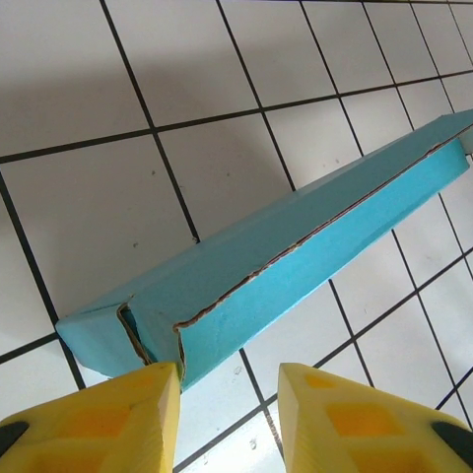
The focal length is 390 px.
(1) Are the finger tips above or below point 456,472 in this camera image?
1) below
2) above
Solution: 2
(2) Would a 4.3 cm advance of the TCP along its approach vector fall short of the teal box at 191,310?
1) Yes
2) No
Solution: 2
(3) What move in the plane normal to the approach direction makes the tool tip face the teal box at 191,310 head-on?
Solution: 1.0 cm to the left, 0.8 cm up.
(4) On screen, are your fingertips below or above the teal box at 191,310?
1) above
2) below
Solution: 2
